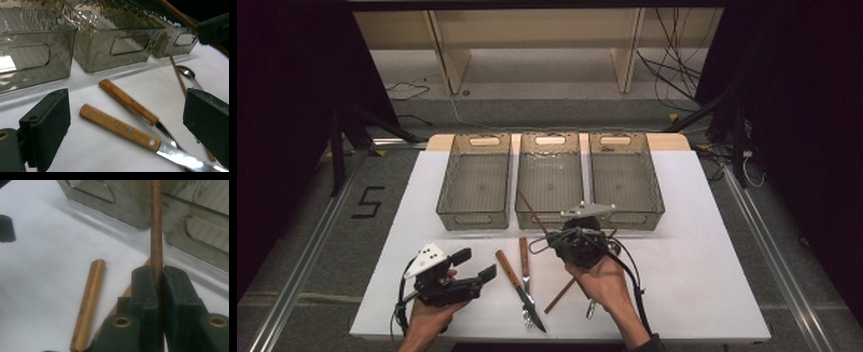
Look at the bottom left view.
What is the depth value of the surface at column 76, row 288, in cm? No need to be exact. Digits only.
26
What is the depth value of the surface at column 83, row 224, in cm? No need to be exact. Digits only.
31
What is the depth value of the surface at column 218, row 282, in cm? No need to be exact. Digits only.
21
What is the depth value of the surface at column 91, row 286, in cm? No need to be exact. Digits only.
24
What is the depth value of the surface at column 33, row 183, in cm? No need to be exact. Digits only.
39
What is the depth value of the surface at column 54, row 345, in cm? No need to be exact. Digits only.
23
